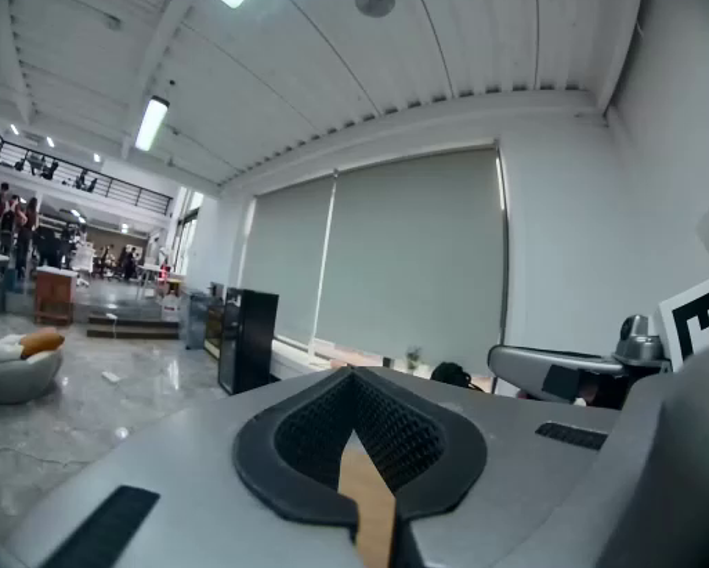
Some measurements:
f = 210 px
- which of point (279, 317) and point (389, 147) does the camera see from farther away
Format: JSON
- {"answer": "point (279, 317)"}
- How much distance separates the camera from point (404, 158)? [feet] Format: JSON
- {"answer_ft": 5.9}
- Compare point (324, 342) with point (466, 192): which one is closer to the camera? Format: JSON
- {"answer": "point (466, 192)"}
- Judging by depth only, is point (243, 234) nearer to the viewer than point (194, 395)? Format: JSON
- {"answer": false}
